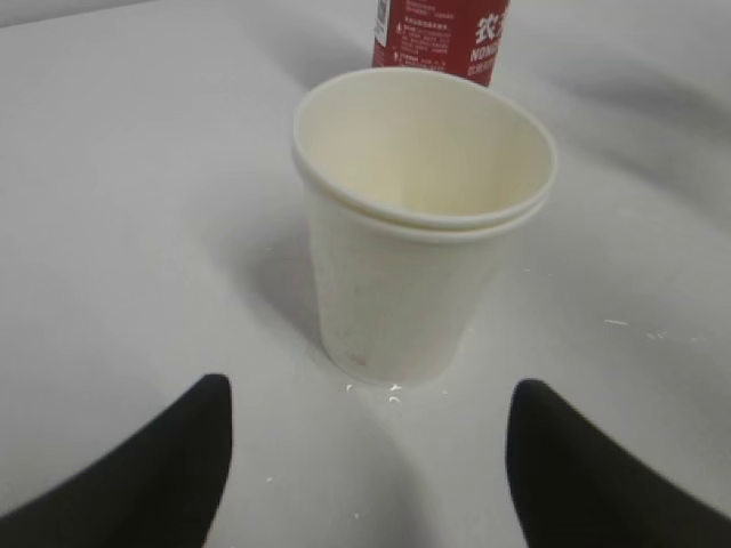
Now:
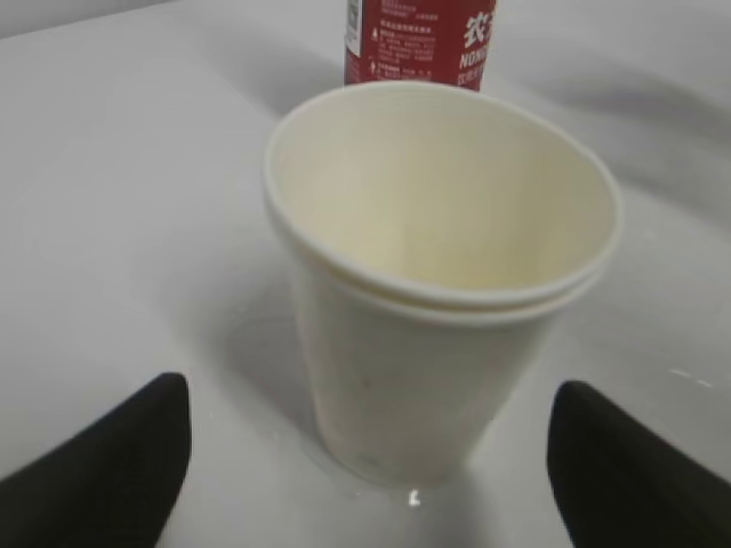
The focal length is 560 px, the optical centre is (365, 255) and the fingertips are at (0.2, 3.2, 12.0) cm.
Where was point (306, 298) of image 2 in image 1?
[319, 224]
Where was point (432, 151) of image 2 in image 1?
[427, 124]
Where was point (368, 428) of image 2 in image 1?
[360, 332]
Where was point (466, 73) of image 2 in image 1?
[476, 66]
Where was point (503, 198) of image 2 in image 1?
[479, 164]
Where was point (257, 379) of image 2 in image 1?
[275, 302]
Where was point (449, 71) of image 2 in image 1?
[460, 63]
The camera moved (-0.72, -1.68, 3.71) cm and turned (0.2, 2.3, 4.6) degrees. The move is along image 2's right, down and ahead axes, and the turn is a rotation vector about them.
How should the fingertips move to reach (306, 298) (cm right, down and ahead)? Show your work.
Match in image 1: (319, 224)
Lens distortion: small
With the camera's turn undone = (319, 224) rotated by (-0.2, -2.3, -4.6) degrees = (294, 231)
Parallax in y = 231 - 298 = -67 px
Pixels from centre = 231 - 255 = -24 px
Depth = (focal length × move down - pixels from centre × move ahead) / parallax = (560 × (-1.68) - (-24) × 3.71) / (-67) = (-940.8 - (-89.04)) / (-67) = -851.76 / (-67) = 12.7 cm
Right of the camera = (x - centre x) × depth / focal length = (306 - 365) × 12.7 / 560 = -1.3 cm
Down from the camera = (y - centre y) × depth / focal length = (298 - 255) × 12.7 / 560 = 1.0 cm
From the fingertips = (right, down, depth) - fingertips = (-1.3, 1.0, 12.7) - (0.2, 3.2, 12.0) = (-1.5, -2.2, 0.7) cm
Would the fingertips close on that exact spot? no
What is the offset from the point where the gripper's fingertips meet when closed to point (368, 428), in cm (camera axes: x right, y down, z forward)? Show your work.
Match in image 1: (360, 332)
Lens distortion: small
With the camera's turn undone = (360, 332) rotated by (-0.2, -2.3, -4.6) degrees = (344, 335)
Parallax in y = 335 - 428 = -93 px
Pixels from centre = 335 - 255 = 80 px
Depth = (focal length × move down - pixels from centre × move ahead) / parallax = (560 × (-1.68) - 80 × 3.71) / (-93) = (-940.8 - 296.8) / (-93) = -1237.6 / (-93) = 13.3 cm
Right of the camera = (x - centre x) × depth / focal length = (368 - 365) × 13.3 / 560 = 0.1 cm
Down from the camera = (y - centre y) × depth / focal length = (428 - 255) × 13.3 / 560 = 4.1 cm
From the fingertips = (right, down, depth) - fingertips = (0.1, 4.1, 13.3) - (0.2, 3.2, 12.0) = (-0.1, 0.9, 1.3) cm
Would the fingertips close on that exact spot? maybe
